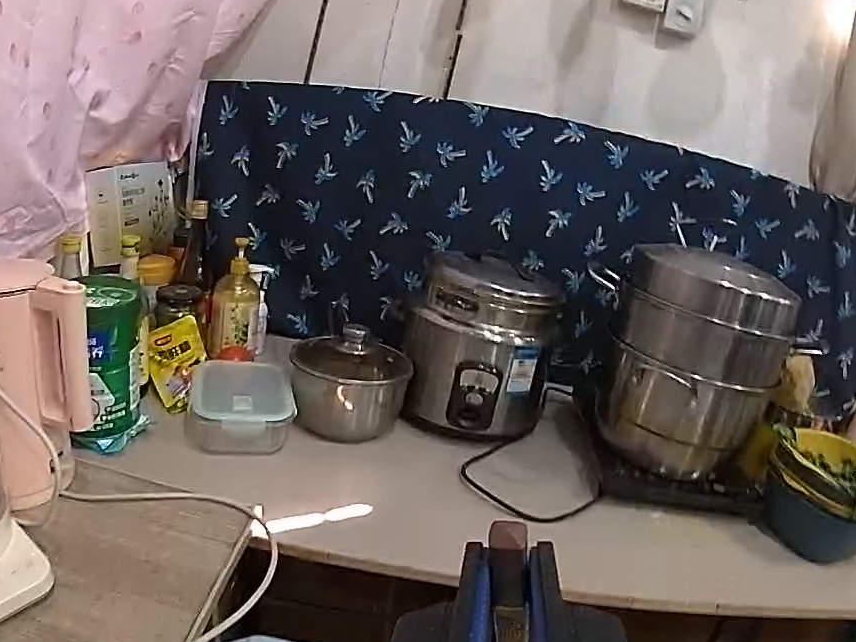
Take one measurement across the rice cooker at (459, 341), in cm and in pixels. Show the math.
True span ≈ 22.5 cm
Endpoints: (406, 331), (548, 360)
Span in the image = √((548 − 406)² + (360 − 331)²) = 145 px
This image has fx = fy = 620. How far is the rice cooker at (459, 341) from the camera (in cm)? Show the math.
Depth = focal length × true span / span in the image = 620 × 22.5 / 145 = 96.2 cm
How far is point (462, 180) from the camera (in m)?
1.076
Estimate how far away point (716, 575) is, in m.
0.771
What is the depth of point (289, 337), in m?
1.215
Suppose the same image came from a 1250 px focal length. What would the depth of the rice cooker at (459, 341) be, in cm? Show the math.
Depth = focal length × true span / span in the image = 1250 × 22.5 / 145 = 194.0 cm
